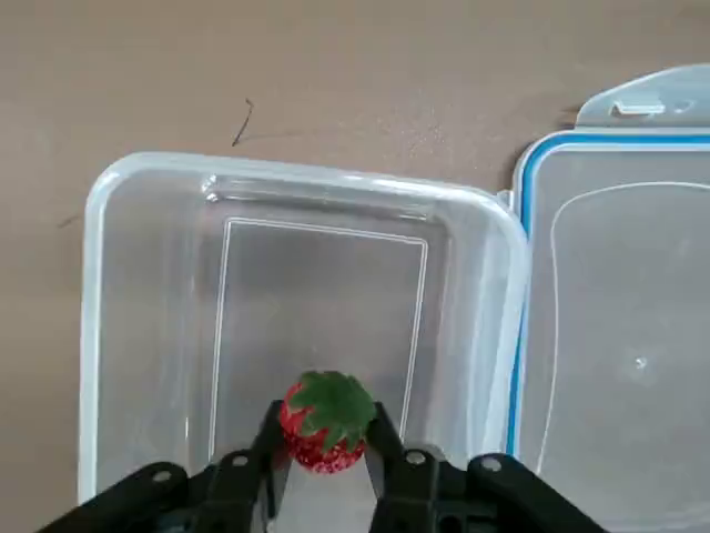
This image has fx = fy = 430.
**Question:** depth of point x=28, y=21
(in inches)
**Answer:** That's 7.1 in.

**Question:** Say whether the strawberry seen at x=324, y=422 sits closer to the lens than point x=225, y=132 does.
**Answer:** yes

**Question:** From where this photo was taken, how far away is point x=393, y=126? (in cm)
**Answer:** The camera is 18.1 cm from point x=393, y=126.

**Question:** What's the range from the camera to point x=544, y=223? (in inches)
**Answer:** Roughly 7.2 in.

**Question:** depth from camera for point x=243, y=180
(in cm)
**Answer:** 18.1 cm from the camera.

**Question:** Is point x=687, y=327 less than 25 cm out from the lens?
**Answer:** yes

